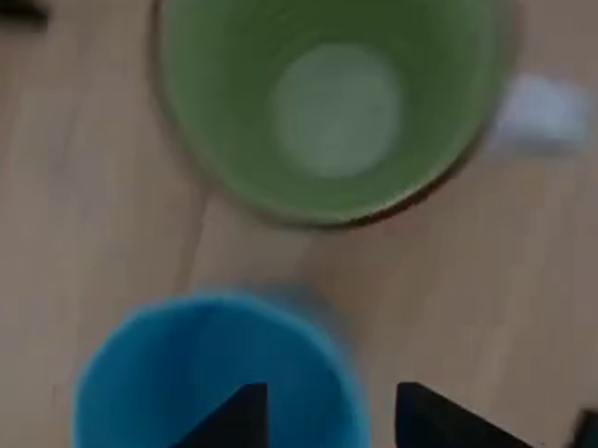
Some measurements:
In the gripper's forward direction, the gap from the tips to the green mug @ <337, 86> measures 0.169 meters.
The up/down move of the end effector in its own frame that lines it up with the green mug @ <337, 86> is 0.058 meters up.
